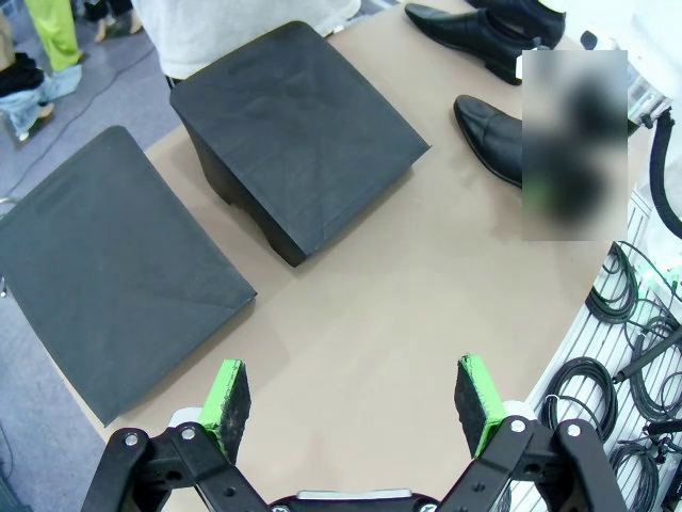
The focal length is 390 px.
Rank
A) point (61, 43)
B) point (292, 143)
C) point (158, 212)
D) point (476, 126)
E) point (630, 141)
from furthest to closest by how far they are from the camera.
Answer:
1. point (61, 43)
2. point (630, 141)
3. point (476, 126)
4. point (292, 143)
5. point (158, 212)

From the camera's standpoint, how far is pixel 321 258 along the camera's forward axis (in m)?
0.458

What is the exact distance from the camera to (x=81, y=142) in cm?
154.8

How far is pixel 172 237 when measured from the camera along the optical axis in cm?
36.0

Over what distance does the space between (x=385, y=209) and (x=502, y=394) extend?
0.274 meters

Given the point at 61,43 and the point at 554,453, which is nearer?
the point at 554,453

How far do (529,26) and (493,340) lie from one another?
587 millimetres

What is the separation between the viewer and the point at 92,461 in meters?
1.023

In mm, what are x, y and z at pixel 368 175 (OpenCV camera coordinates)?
(32, -94, 433)

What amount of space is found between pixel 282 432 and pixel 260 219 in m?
0.235

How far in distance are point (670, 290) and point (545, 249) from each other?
44.5 cm

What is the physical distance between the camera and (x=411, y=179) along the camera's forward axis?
51.1cm

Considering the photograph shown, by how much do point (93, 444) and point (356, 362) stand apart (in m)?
1.209

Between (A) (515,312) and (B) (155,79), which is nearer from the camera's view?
(A) (515,312)

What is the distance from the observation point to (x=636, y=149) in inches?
23.91

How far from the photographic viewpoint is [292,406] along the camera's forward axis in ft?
1.294

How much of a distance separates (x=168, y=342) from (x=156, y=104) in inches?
67.81

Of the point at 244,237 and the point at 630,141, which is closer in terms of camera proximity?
the point at 244,237

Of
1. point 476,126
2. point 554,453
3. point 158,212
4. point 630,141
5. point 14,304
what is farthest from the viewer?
point 14,304

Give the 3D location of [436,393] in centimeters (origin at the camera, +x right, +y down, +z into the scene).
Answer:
(11.0, 15.3, 41.3)

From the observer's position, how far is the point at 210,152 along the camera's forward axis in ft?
1.297

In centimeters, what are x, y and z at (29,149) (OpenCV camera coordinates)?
(-165.5, -57.8, 152.0)

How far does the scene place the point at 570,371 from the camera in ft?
1.832
